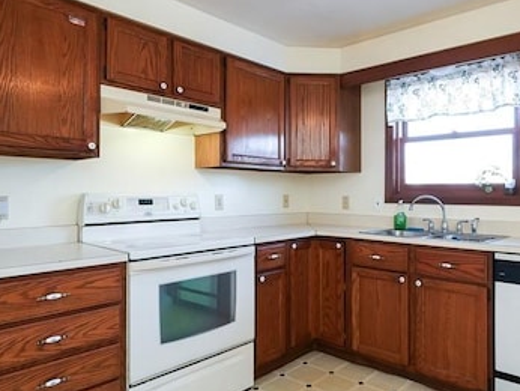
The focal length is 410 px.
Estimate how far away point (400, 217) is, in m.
3.09
